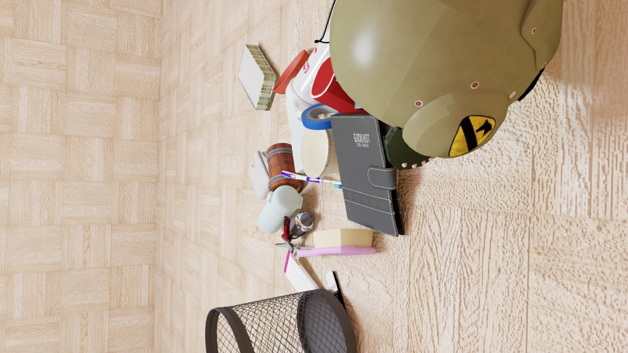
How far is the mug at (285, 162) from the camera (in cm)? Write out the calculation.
Edges: (273, 144), (273, 191)
Physical size ≈ 11.4 cm
Size in pixels = 191 − 144 = 47 px
Focal length ≈ 450 px
Depth = focal length × physical size ÷ size in pixels = 450 × 11.4 ÷ 47 = 109.1 cm
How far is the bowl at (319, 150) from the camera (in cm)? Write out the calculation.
Edges: (319, 130), (319, 177)
Physical size ≈ 9.7 cm
Size in pixels = 177 − 130 = 47 px
Depth = focal length × physical size ÷ size in pixels = 450 × 9.7 ÷ 47 = 92.9 cm
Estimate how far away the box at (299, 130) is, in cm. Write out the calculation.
Edges: (303, 104), (296, 172)
Physical size ≈ 15.6 cm
Size in pixels = √((303 − 296)² + (172 − 104)²) = 68 px
Depth = focal length × physical size ÷ size in pixels = 450 × 15.6 ÷ 68 = 103.2 cm
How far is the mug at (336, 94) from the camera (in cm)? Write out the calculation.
Edges: (327, 57), (364, 113)
Physical size ≈ 12.0 cm
Size in pixels = √((364 − 327)² + (113 − 57)²) = 67 px
Depth = focal length × physical size ÷ size in pixels = 450 × 12.0 ÷ 67 = 80.6 cm
